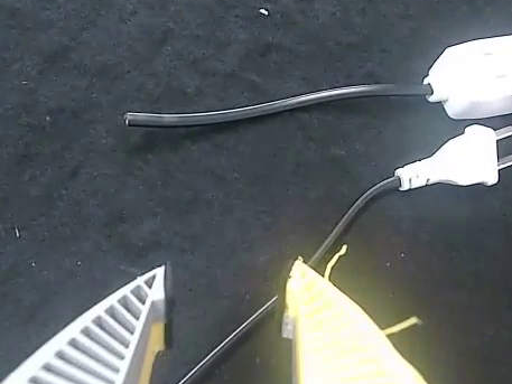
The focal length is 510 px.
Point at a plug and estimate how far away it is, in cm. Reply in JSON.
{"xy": [465, 160], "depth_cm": 19.5}
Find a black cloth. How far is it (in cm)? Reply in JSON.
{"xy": [22, 205], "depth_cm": 17.3}
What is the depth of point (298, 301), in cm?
11.7
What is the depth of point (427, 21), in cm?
24.0
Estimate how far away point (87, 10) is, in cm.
20.9
